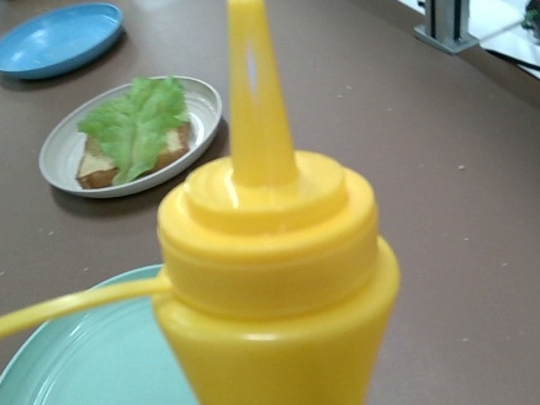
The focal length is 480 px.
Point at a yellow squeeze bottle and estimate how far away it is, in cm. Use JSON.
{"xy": [282, 272], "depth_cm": 7.4}
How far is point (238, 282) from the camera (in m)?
0.074
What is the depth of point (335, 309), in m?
0.080
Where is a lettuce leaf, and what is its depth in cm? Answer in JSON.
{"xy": [130, 124], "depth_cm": 48.9}
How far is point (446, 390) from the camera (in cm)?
30.1
